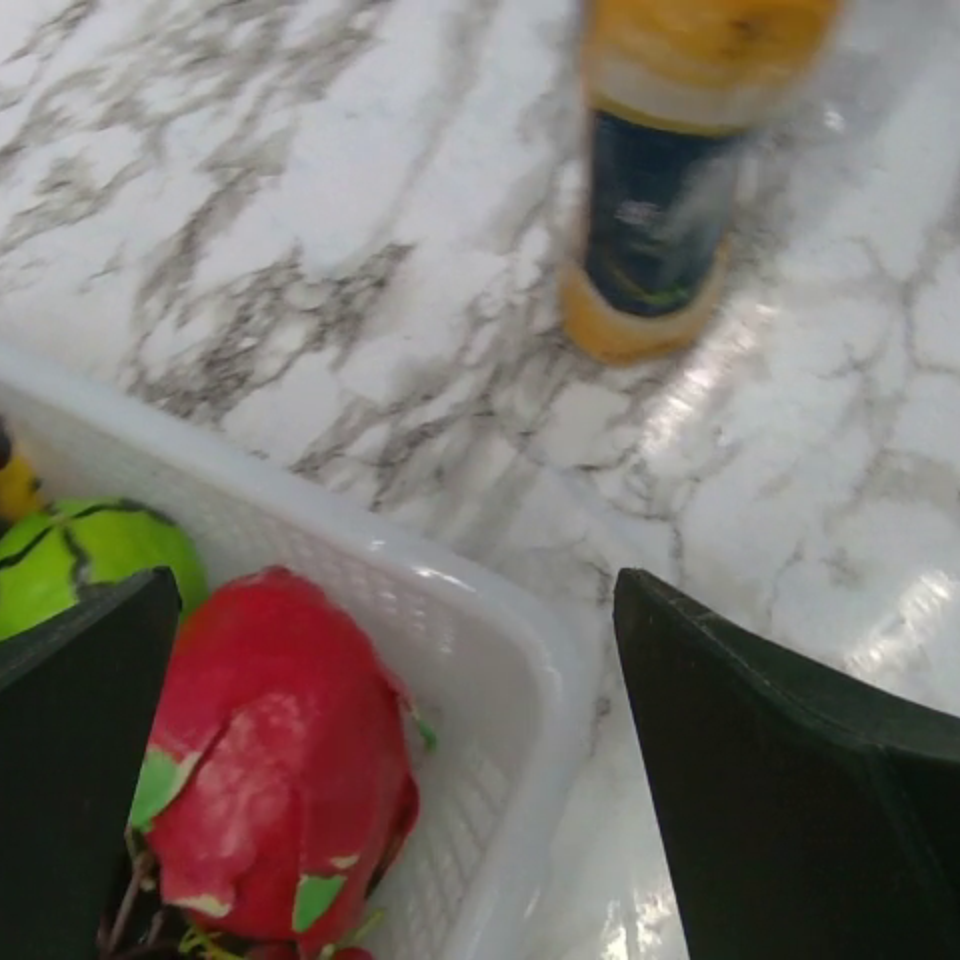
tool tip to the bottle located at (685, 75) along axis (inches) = 4.4
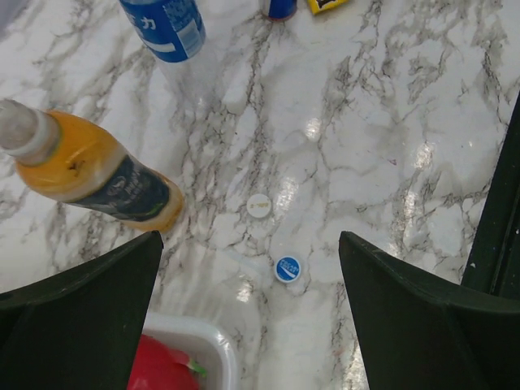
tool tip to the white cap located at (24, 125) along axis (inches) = 2.6
